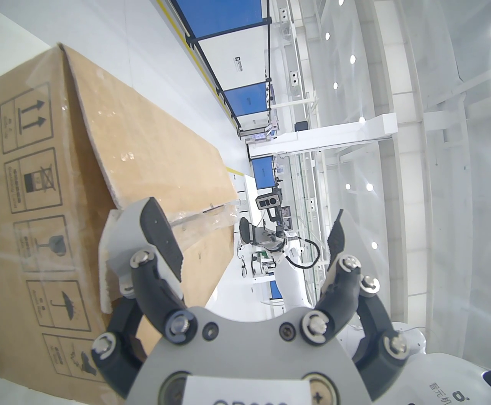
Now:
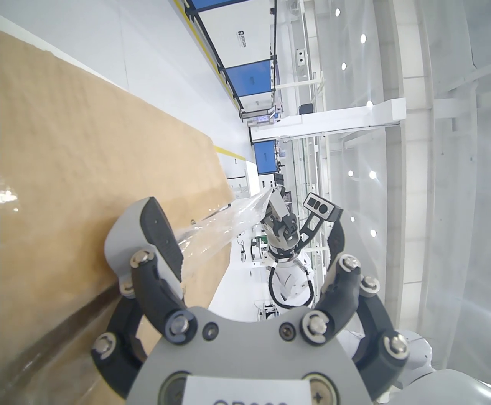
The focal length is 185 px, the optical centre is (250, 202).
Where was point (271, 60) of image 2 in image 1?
[266, 82]
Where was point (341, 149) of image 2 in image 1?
[337, 163]
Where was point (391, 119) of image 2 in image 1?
[383, 133]
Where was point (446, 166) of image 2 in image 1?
[440, 175]
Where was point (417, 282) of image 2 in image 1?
[422, 293]
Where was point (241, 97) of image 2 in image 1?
[238, 117]
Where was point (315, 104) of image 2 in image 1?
[310, 121]
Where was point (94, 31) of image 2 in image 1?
[105, 58]
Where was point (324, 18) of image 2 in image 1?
[315, 42]
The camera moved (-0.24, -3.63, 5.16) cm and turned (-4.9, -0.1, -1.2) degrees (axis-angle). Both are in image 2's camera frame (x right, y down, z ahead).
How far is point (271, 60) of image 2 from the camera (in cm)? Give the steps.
In image 1: (266, 82)
Lens distortion: small
Without the rotation = (266, 82) rotated by (4.9, 0.1, 1.2) degrees = (270, 59)
Disparity in x = 270 − 271 = -1 px, too small to triangulate
Estimated depth ≈ 322.2 cm
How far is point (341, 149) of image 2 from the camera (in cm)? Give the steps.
In image 1: (337, 163)
Lens distortion: small
Without the rotation = (337, 163) rotated by (4.9, 0.1, 1.2) degrees = (340, 148)
Disparity in x = 340 − 341 = -1 px, too small to triangulate
Estimated depth ≈ 609.3 cm
